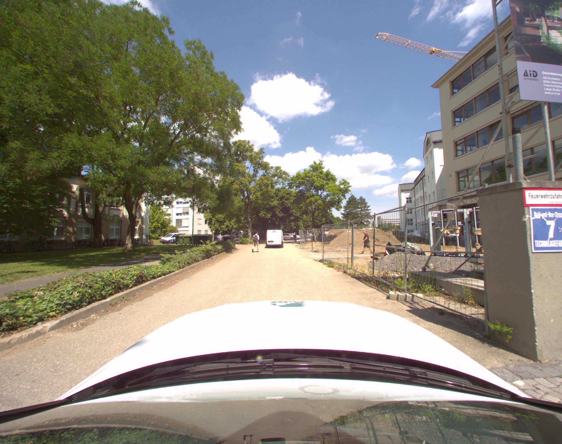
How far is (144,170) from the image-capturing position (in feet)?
28.0

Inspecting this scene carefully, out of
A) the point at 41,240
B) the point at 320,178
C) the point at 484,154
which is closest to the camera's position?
the point at 484,154

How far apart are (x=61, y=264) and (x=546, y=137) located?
15468 millimetres

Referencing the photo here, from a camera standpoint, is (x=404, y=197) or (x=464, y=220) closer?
(x=464, y=220)

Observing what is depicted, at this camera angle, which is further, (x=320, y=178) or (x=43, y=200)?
(x=320, y=178)

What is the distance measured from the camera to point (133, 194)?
1391cm

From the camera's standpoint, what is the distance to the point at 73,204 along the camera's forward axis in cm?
2184

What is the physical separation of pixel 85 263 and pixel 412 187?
3524 inches

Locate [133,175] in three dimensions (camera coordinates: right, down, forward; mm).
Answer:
(-6146, -1815, 8516)

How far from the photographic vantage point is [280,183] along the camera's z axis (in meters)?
31.2

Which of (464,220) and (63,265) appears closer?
(464,220)

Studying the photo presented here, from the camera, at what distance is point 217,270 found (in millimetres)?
8516

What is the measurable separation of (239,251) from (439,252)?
1621 centimetres

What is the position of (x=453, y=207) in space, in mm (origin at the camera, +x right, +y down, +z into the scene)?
(2707, -214, 3370)

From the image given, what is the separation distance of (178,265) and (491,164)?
31.2 m

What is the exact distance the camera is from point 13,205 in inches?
368

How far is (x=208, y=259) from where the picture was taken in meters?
11.2

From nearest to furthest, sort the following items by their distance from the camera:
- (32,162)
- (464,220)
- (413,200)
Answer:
(464,220) → (32,162) → (413,200)

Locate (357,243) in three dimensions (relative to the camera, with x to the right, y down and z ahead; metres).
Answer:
(9.22, 2.85, 26.59)

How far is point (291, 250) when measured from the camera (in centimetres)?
2030

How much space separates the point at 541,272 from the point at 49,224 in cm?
1754

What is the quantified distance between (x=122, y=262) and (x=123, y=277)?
20.5 ft

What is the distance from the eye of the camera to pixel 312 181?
28.3 metres
